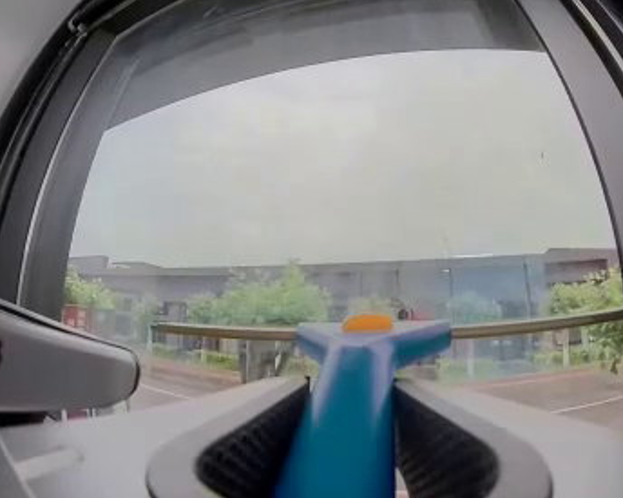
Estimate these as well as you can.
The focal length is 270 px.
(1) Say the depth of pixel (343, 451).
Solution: 2.6 inches.
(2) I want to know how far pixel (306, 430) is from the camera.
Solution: 3.0 inches.
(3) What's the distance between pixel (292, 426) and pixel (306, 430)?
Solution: 0.3 inches.
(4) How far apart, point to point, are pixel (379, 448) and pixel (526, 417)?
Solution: 1.6 inches.
